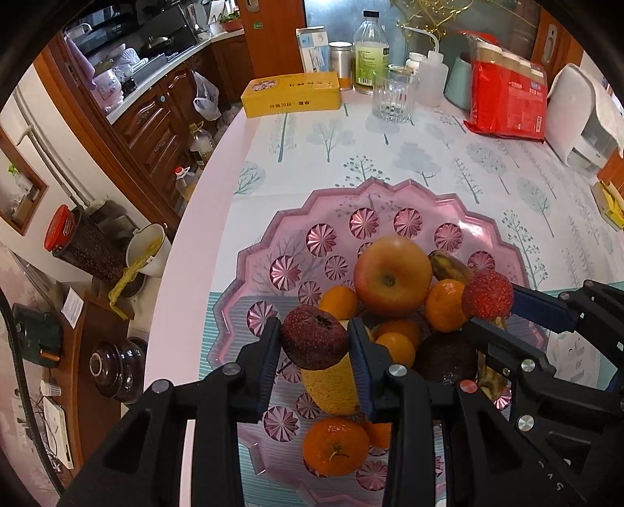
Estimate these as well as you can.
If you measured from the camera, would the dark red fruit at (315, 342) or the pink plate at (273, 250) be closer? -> The dark red fruit.
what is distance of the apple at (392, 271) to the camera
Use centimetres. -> 17.0 centimetres.
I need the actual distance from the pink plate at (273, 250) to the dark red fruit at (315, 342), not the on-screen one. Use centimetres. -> 10.7 centimetres.
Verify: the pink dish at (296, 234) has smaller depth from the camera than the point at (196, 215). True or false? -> True.
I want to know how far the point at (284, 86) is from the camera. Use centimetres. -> 35.2 centimetres.
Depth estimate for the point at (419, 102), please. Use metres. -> 0.383 metres.
